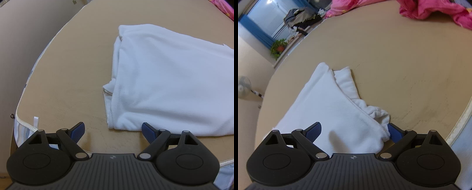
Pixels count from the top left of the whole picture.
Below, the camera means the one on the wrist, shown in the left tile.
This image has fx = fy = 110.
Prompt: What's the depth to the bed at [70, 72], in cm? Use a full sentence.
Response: The bed at [70, 72] lies at roughly 26.7 centimetres from the camera.

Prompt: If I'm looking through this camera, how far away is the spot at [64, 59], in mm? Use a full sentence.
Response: From the viewpoint of this photo, the spot at [64, 59] is 299 millimetres away.

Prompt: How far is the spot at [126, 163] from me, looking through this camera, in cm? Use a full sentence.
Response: Measured from the camera, the spot at [126, 163] is 5.0 centimetres away.

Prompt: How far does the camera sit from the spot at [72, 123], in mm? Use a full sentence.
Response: Along the camera's viewing axis, the spot at [72, 123] is 207 millimetres out.

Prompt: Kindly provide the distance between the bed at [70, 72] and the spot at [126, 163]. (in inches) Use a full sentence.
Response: Taking depth into account, the bed at [70, 72] and the spot at [126, 163] are 10.5 inches apart.

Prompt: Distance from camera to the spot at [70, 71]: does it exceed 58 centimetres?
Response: no

